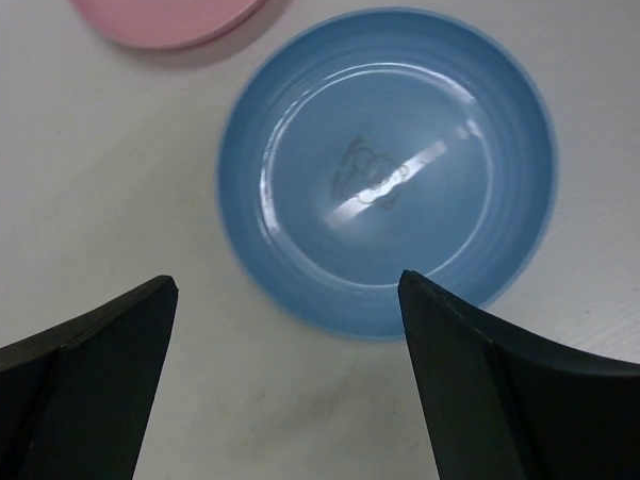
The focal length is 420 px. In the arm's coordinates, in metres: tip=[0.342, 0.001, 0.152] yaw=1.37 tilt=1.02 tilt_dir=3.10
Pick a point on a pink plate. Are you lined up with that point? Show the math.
Pink plate: pixel (156, 9)
Spot straight below the gripper: (344, 281)
Gap right in the image ≈ -0.138 m
Gap up in the image ≈ 0.207 m
Image right, in the arm's axes = (cos(yaw), sin(yaw)) = (cos(1.37), sin(1.37)) = (0.199, 0.980)
Image up, in the arm's axes = (-sin(yaw), cos(yaw)) = (-0.980, 0.199)
Move = gap right × image right + gap up × image up = -0.138 × (0.199, 0.980) + 0.207 × (-0.980, 0.199) = (-0.230, -0.094) m
Target = tip + move = (0.342, 0.001) + (-0.230, -0.094) = (0.112, -0.093) m
Distance to move = √((-0.230)² + (-0.094)²) = 0.248 m
Lined up (within 0.02 m)? 0.248 ≥ 0.02, so no
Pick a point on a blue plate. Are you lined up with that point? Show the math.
Blue plate: pixel (388, 149)
Spot straight below the gripper: (344, 281)
Gap right in the image ≈ 0.030 m
Gap up in the image ≈ 0.084 m
Image right, in the arm's axes = (cos(yaw), sin(yaw)) = (cos(1.37), sin(1.37)) = (0.199, 0.980)
Image up, in the arm's axes = (-sin(yaw), cos(yaw)) = (-0.980, 0.199)
Move = gap right × image right + gap up × image up = 0.030 × (0.199, 0.980) + 0.084 × (-0.980, 0.199) = (-0.076, 0.046) m
Target = tip + move = (0.342, 0.001) + (-0.076, 0.046) = (0.266, 0.047) m
Distance to move = √((-0.076)² + 0.046²) = 0.089 m
Lined up (within 0.02 m)? 0.089 ≥ 0.02, so no
